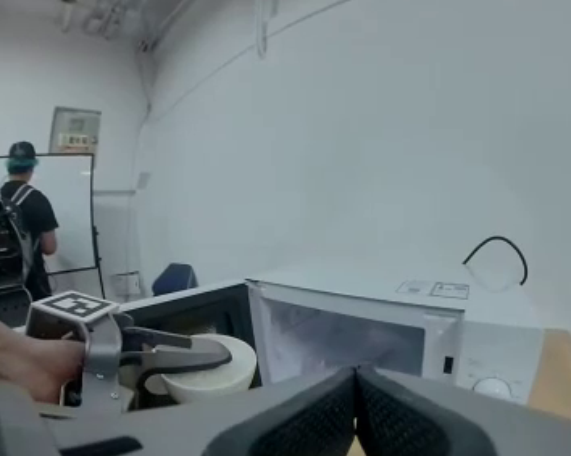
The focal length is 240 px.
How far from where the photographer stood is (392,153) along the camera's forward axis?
746 millimetres

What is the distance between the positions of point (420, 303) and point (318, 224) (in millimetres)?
742

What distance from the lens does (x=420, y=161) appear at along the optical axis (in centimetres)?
68.3

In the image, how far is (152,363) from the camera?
0.193 m

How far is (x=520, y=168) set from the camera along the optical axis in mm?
474

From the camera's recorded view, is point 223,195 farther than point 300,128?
Yes

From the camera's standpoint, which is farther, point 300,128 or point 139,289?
point 139,289

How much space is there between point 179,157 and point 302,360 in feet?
5.599

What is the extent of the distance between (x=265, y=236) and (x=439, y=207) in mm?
774

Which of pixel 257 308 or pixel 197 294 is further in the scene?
pixel 257 308

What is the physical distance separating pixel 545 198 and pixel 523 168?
0.370ft

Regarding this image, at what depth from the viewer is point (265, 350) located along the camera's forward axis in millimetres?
405

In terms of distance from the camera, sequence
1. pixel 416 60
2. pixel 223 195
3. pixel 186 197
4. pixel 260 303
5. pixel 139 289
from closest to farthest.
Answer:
pixel 260 303 < pixel 416 60 < pixel 223 195 < pixel 186 197 < pixel 139 289

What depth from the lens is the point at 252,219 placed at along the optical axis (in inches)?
48.20

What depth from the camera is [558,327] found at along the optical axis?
0.379 metres

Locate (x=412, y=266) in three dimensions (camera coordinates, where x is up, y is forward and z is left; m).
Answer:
(-0.126, 0.709, -0.406)

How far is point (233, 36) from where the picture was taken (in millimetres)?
1389

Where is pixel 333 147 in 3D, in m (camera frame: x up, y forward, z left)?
(0.312, 0.906, -0.171)

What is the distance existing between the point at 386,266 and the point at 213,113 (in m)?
1.334

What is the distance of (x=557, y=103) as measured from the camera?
1.245 feet

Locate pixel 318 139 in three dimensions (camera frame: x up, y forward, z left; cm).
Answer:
(35.6, 95.1, -12.0)

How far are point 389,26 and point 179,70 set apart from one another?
175.6cm

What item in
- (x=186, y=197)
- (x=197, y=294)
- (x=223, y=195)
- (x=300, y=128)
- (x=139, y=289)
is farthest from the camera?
(x=139, y=289)
